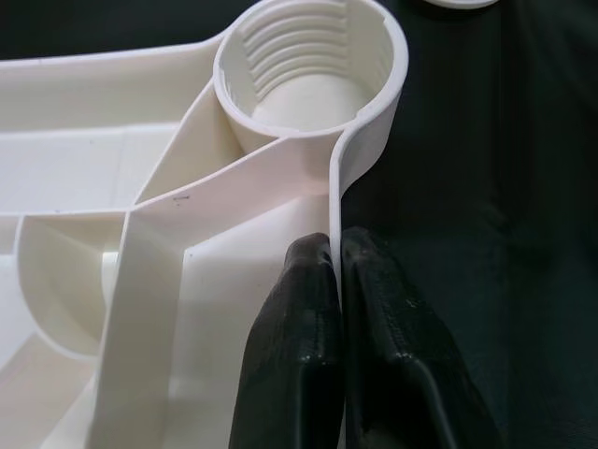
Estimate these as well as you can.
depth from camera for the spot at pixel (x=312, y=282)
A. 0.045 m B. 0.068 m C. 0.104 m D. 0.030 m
B
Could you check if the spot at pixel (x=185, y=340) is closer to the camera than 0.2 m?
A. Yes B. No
A
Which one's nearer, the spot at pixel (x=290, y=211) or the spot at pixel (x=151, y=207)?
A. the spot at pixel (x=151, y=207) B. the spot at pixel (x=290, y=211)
A
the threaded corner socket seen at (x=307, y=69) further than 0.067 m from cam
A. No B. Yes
B
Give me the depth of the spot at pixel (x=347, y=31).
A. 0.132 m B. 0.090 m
A
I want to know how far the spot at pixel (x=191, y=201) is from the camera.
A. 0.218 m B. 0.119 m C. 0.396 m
B
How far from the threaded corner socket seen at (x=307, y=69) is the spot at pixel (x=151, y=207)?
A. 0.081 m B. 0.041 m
A
